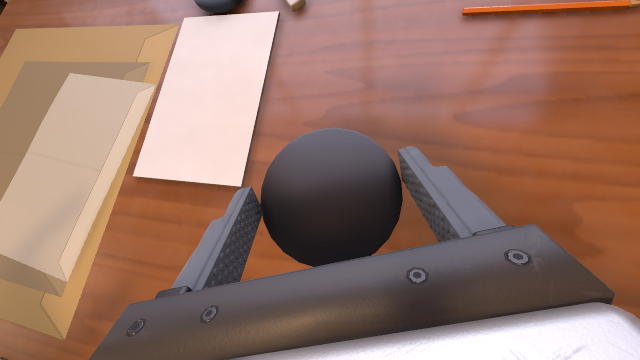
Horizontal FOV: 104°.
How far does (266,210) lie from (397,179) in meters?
0.078

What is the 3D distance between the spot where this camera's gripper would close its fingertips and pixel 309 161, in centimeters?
1.6

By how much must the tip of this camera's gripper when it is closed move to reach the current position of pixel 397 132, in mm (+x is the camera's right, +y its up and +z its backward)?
(79, 52, -118)

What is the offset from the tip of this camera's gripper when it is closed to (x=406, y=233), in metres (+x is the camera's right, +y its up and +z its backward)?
(0.079, -0.050, -0.090)

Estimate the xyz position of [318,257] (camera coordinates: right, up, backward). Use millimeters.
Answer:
(-1, -42, -139)

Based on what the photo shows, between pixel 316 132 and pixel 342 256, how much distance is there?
2.98 inches

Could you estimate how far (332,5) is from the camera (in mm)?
334

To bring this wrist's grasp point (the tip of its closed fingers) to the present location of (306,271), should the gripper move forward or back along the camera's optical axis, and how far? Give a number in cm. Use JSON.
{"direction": "back", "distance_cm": 8.7}

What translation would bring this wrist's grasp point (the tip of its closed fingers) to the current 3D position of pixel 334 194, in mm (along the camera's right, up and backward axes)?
(5, -7, 7)

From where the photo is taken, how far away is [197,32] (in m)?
0.362

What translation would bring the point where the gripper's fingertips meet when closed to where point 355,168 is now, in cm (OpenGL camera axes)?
(1.7, 0.8, 0.5)

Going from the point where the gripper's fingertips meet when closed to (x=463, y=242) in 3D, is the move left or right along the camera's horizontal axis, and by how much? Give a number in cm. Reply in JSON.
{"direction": "right", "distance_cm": 3.0}

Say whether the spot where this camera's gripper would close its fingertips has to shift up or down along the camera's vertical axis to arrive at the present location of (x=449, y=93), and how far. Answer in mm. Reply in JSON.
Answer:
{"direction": "up", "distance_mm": 94}

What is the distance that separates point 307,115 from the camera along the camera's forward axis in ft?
0.975

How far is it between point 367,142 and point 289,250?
7.7cm

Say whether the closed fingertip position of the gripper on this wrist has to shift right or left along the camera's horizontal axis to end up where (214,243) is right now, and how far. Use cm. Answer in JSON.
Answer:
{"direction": "left", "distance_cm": 5.0}

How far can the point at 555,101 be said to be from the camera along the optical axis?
0.248 m

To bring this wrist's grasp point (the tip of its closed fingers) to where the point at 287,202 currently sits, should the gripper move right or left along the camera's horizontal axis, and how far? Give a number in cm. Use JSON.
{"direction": "left", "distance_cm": 2.3}

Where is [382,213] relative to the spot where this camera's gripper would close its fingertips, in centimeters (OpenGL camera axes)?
(3.0, -1.7, 1.5)

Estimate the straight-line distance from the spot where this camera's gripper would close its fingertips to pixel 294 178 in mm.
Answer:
19
